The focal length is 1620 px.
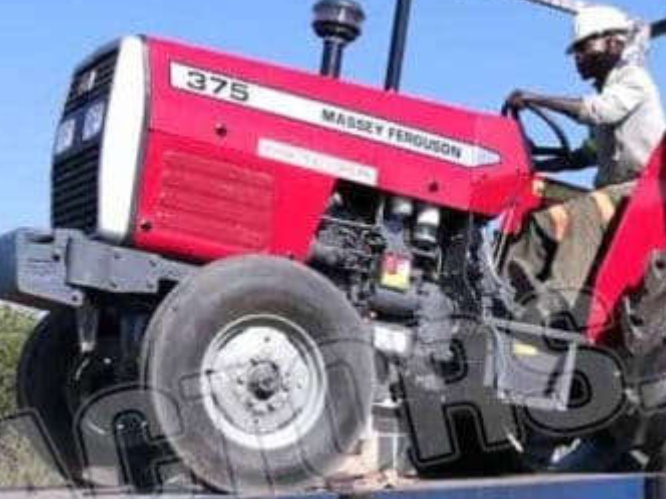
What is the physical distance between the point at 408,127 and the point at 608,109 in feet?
3.28

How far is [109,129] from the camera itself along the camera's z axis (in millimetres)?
5637

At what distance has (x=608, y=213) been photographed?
258 inches

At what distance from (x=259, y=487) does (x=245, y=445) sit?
0.15 m

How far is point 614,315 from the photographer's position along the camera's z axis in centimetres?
647

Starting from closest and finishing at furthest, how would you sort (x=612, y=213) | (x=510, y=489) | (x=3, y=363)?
(x=510, y=489) → (x=612, y=213) → (x=3, y=363)

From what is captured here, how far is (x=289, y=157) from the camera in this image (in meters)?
5.87

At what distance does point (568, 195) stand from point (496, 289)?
2.19 ft

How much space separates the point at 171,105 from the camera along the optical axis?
568 cm

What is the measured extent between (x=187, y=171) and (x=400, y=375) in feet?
3.77

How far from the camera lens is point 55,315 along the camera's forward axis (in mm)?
6367

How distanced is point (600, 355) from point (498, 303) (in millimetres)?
454

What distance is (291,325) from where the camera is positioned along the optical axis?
5.40 meters

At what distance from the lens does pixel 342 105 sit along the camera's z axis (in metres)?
6.04

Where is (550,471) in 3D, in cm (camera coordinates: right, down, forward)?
(90, 92, 662)

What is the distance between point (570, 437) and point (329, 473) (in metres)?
1.44

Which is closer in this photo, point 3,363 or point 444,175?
point 444,175

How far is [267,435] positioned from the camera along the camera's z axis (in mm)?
5319

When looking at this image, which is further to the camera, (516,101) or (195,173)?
(516,101)

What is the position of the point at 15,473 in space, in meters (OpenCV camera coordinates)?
(-1.44, 1.01, 7.24)

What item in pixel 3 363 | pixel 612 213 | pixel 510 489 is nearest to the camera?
pixel 510 489

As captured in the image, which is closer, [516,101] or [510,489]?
[510,489]

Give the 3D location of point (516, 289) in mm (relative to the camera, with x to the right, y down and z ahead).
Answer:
(735, 161, 6484)
